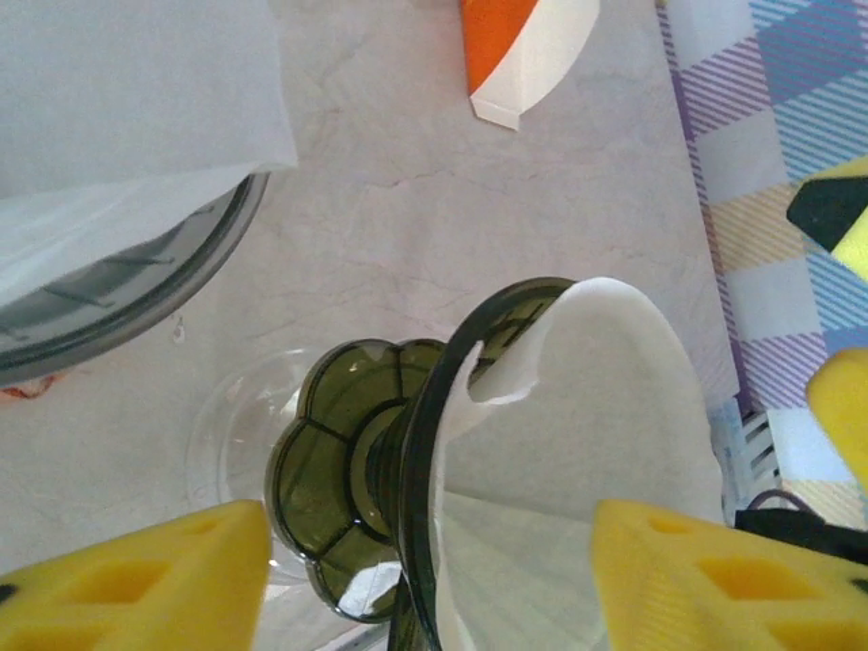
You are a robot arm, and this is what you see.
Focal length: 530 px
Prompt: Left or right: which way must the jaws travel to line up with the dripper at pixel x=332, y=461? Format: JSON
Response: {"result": "left"}

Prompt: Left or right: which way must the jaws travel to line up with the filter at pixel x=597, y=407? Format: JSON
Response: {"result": "right"}

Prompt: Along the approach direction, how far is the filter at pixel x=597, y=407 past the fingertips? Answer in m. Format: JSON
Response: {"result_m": 0.060}

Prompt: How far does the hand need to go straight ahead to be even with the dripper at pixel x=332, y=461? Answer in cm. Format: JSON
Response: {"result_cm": 5.9}

